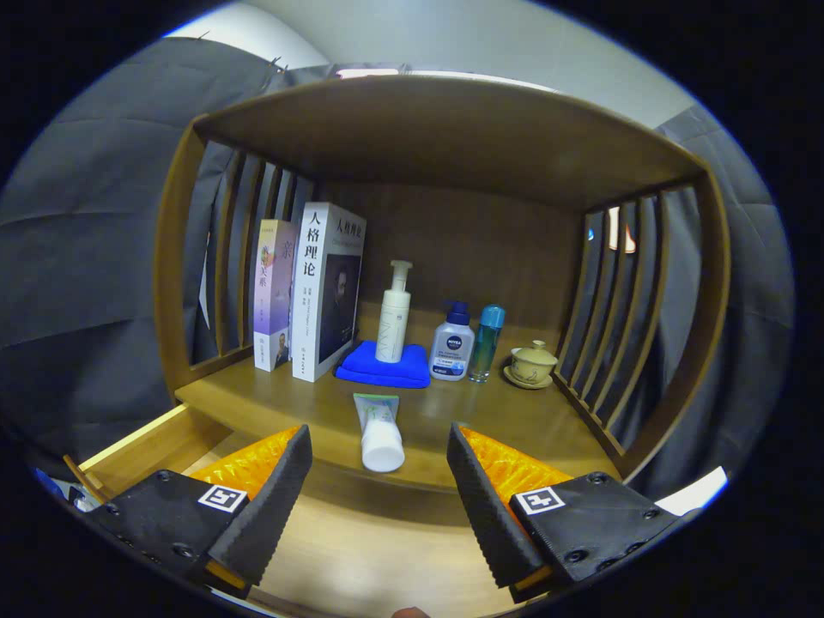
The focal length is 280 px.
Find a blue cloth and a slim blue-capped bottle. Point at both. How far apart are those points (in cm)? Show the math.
Blue cloth: at (405, 374), depth ~ 38.8 cm
Slim blue-capped bottle: at (493, 312), depth ~ 39.1 cm
Offset across the image ~ 16.5 cm
Depth offset = 39.1 - 38.8 = 0.3 cm
Total distance = sqrt(offset across the image**2 + depth offset**2) = sqrt(16.5**2 + 0.3**2) = 16.5 cm
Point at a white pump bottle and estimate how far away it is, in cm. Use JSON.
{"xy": [398, 299], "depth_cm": 42.2}
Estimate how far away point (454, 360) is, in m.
0.407
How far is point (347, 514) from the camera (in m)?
0.244
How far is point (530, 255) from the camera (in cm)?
44.6
